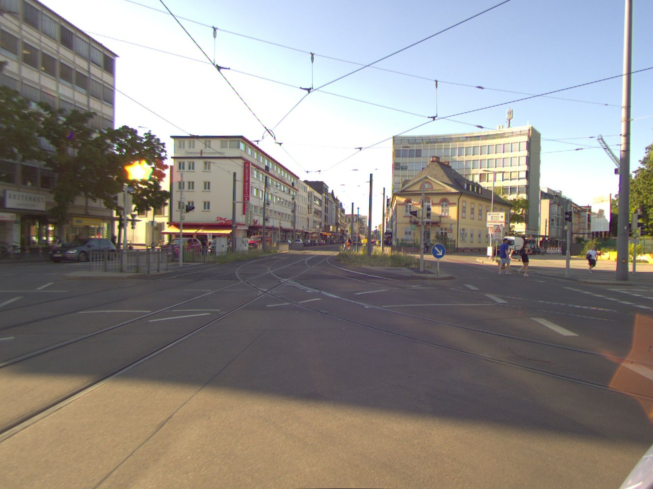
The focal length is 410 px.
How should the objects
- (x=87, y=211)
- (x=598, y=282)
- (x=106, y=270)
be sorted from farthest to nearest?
(x=87, y=211), (x=106, y=270), (x=598, y=282)

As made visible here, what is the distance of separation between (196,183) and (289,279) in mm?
49540

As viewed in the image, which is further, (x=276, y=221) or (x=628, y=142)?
(x=276, y=221)

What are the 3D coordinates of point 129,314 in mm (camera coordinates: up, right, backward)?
(-1307, -3795, -8045)

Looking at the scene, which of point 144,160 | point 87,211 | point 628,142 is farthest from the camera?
point 87,211

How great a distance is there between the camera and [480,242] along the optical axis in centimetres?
6766

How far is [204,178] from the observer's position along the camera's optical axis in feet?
197

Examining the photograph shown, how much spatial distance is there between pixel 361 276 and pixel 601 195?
61.9 m

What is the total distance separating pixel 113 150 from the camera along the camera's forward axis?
35.3 metres

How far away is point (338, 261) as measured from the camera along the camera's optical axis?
27461 millimetres

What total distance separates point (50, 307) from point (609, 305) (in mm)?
12808

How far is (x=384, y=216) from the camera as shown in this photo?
128 feet

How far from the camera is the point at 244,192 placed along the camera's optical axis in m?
59.7

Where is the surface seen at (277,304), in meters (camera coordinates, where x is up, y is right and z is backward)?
(-1.32, -1.10, -9.28)

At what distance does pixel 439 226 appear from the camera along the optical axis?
202 ft

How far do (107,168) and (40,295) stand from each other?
24906 millimetres

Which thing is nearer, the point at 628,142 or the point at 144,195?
the point at 628,142

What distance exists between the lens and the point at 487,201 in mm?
69249

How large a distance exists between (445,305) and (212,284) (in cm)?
738

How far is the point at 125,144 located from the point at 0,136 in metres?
11.8

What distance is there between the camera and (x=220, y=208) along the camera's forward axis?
59709 millimetres

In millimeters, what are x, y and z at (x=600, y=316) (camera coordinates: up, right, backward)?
(-1452, 5747, -8241)

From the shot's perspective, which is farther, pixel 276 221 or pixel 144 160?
pixel 276 221
